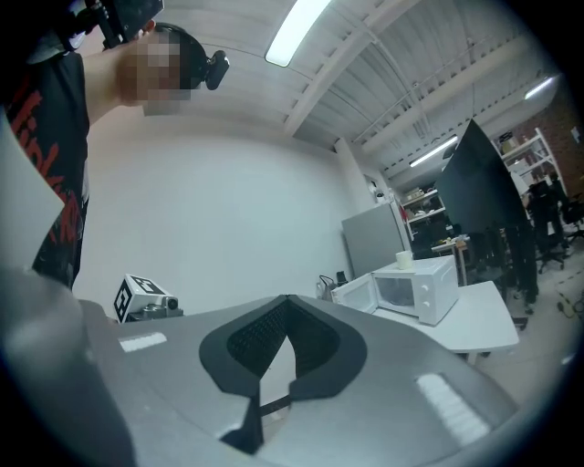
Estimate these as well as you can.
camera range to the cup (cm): 61.5
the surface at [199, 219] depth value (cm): 85.6
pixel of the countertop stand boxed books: countertop stand boxed books not visible
